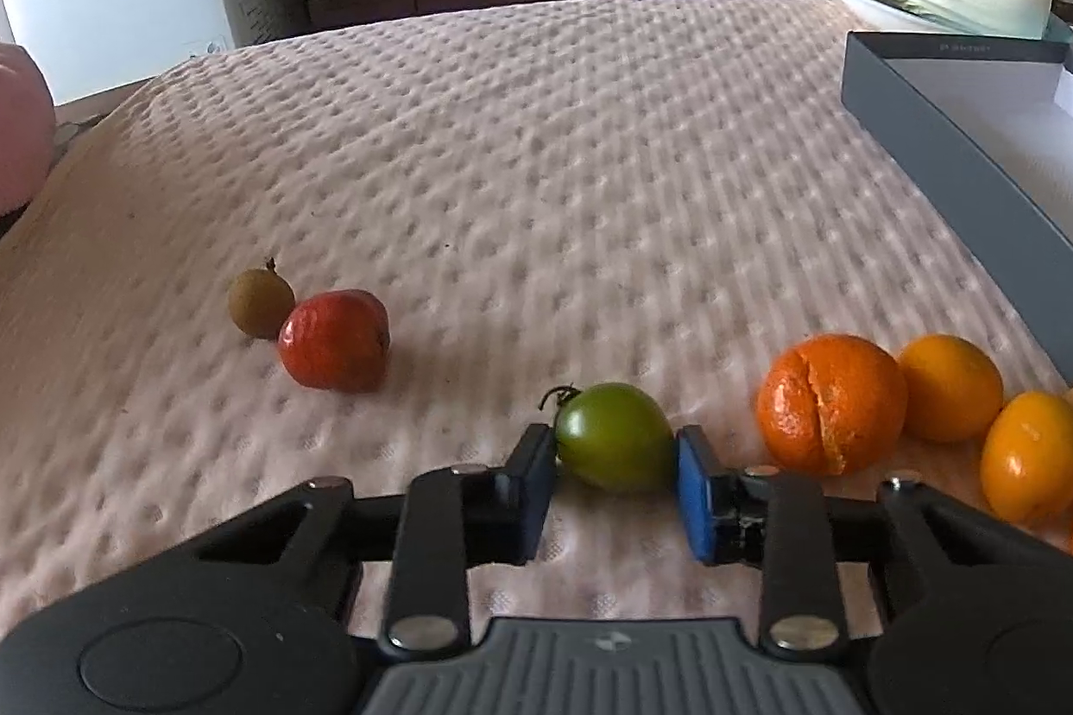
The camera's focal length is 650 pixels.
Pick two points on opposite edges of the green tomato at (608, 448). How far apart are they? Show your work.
Real size ≈ 2.7 cm
Opposite edges: (604, 383), (612, 493)
Size in the image = √((612 - 604)² + (493 - 383)²) = 110 px
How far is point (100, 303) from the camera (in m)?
0.223
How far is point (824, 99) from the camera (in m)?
0.335
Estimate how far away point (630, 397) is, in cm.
15.1
